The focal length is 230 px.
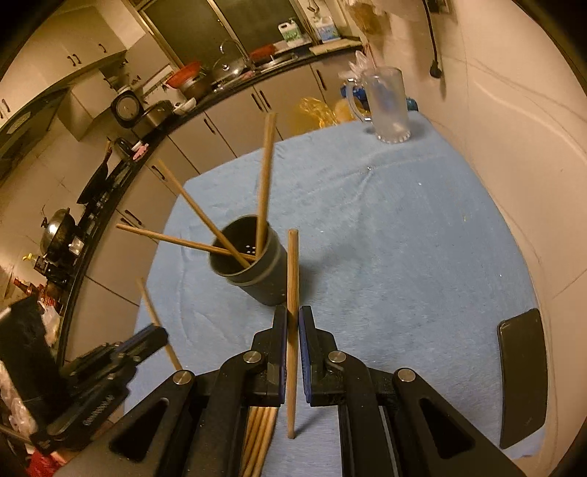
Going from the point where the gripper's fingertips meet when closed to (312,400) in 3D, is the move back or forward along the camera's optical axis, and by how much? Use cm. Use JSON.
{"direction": "back", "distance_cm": 6.2}

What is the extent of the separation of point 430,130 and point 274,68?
3.670 ft

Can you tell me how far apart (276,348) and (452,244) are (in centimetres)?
27.4

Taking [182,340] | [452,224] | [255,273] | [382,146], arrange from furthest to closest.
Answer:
[382,146] → [182,340] → [452,224] → [255,273]

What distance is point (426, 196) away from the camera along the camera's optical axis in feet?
0.966

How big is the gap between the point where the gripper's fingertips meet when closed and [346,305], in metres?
0.152

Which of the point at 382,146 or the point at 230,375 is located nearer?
the point at 230,375

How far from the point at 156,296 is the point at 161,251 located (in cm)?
12.7

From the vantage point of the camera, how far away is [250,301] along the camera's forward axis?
0.319 metres

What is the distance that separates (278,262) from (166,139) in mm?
1580

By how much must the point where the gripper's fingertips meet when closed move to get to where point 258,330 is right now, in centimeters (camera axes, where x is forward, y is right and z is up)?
(15.9, -4.2, -6.7)

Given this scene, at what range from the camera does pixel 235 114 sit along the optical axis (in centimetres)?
123.0

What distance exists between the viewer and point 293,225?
0.364 metres

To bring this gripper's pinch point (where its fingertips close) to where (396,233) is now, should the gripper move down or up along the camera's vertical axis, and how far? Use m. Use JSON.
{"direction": "up", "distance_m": 0.064}

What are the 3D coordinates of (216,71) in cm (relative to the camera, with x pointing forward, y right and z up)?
(132.7, -60.1, 149.7)

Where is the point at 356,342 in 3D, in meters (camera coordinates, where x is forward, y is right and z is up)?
(0.234, 0.076, -0.101)

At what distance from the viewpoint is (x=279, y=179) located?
1.460 ft

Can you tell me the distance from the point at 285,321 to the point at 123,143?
1.981 meters

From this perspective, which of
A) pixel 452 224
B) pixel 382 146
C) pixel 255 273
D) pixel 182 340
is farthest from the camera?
pixel 382 146

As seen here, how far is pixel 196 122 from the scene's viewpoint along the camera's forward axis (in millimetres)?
1241

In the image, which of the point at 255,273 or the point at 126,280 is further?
the point at 126,280

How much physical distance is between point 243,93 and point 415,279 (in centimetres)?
139.9

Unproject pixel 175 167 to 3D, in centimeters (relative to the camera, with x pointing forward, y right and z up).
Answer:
(137.3, -80.6, 61.0)

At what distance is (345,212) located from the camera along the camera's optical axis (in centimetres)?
33.7

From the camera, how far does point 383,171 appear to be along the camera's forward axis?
0.352m

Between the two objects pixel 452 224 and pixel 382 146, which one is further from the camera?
pixel 382 146

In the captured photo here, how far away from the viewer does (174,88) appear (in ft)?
4.482
